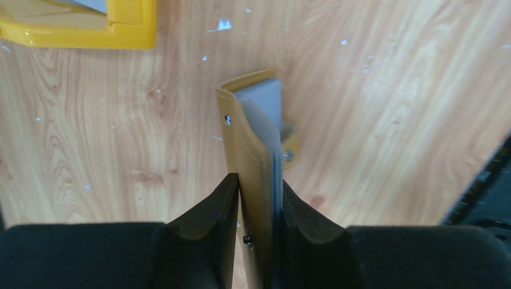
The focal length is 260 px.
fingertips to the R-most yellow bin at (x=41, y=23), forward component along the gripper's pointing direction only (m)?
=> About 0.050 metres.
